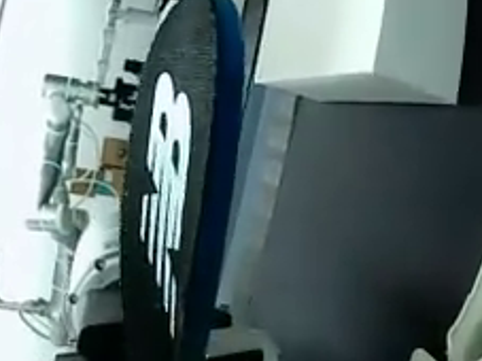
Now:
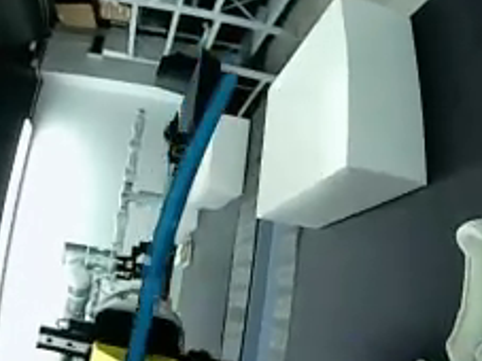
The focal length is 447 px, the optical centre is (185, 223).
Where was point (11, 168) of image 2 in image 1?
out of view
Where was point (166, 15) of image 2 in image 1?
out of view
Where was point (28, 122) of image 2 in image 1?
out of view
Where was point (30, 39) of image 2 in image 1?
out of view
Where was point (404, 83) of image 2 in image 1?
out of view
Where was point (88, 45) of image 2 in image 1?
out of view
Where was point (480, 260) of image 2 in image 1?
out of view
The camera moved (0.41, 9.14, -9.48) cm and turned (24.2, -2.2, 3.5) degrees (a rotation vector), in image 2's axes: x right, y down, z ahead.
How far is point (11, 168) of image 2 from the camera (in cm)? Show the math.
In image 1: out of view, so can't triangulate
Depth ≈ 478.9 cm
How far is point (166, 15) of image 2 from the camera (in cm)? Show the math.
In image 1: out of view, so can't triangulate
Depth ≈ 457.2 cm
